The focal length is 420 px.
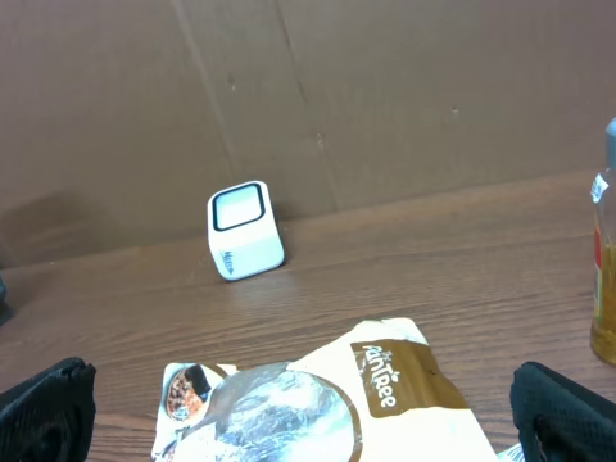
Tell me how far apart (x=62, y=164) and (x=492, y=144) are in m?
0.726

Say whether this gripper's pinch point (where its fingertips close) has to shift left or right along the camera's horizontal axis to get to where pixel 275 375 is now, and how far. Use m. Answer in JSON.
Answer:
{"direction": "left", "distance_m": 0.025}

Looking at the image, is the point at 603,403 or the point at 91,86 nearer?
the point at 603,403

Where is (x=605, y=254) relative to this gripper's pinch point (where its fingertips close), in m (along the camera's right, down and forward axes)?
(0.185, -0.020, 0.161)

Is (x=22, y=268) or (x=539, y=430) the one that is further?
(x=22, y=268)

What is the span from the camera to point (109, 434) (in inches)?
14.46

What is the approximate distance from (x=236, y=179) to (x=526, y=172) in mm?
431

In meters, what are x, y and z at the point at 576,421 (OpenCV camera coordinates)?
(0.048, 0.034, 0.072)

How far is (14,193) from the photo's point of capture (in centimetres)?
82.5

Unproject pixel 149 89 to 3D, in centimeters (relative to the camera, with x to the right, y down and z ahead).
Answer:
(-24.5, -22.0, 64.4)

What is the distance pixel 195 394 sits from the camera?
33.7 cm

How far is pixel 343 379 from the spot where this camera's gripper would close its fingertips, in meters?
0.210

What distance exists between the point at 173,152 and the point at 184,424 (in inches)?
18.81

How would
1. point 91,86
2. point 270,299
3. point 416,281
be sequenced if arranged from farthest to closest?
point 91,86 → point 270,299 → point 416,281

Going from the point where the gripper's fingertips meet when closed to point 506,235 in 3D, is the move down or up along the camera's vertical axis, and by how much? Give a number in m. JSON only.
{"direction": "up", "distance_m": 0.029}

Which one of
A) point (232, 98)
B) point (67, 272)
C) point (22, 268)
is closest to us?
point (232, 98)

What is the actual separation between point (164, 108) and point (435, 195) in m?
0.437

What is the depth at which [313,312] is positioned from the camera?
442 millimetres

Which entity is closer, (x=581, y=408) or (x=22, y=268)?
(x=581, y=408)

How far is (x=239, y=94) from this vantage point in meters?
0.611

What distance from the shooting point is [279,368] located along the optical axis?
12.08 inches

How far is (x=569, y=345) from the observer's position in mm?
307

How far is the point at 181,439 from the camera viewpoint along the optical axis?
0.979 ft

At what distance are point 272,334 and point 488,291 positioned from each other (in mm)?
215

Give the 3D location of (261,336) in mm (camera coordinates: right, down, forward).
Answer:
(-48, 109, 430)

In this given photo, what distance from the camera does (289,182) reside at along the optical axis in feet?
2.163

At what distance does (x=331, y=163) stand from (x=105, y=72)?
38.2 cm
